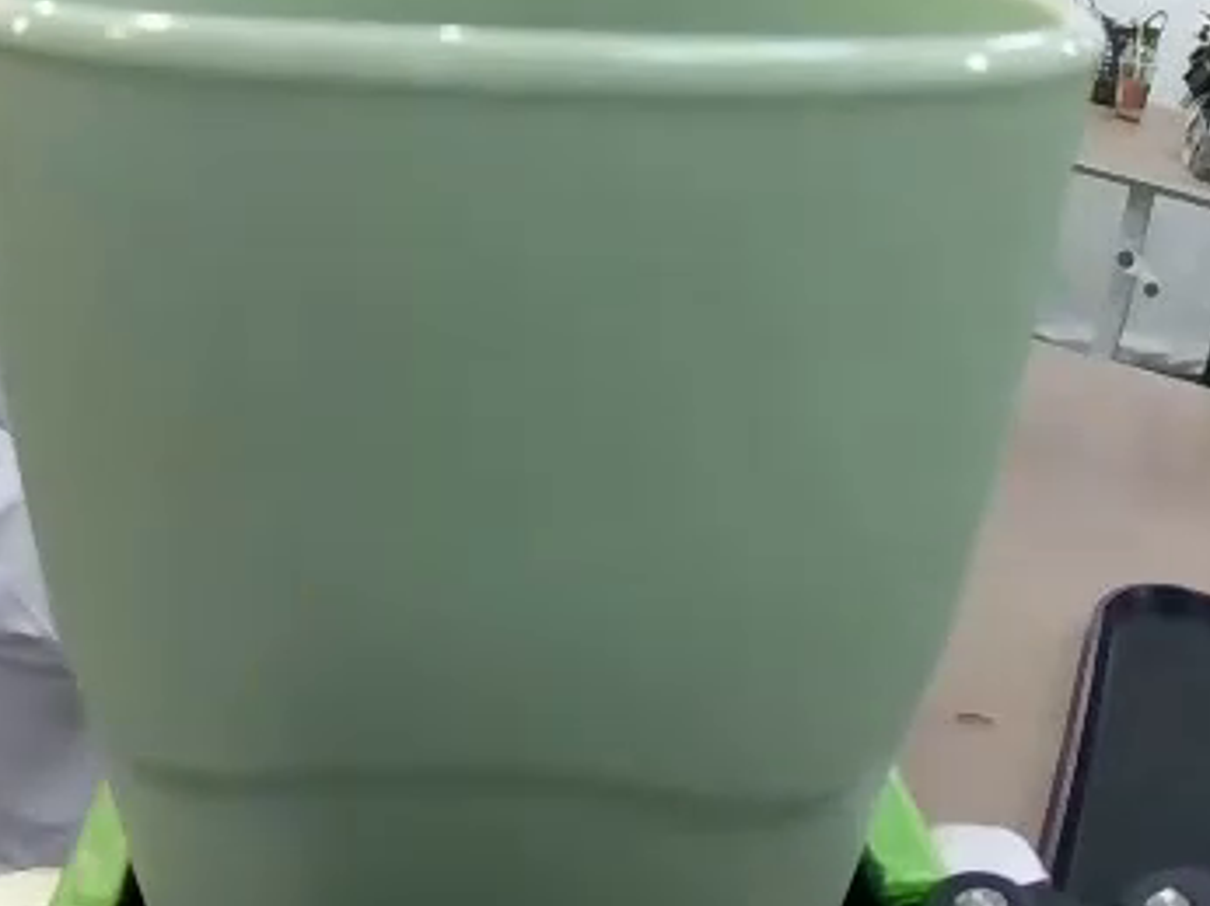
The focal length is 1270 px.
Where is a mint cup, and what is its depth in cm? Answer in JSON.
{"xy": [512, 320], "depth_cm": 5.5}
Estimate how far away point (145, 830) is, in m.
0.082
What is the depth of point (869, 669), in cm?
7.2
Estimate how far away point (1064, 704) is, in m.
0.549
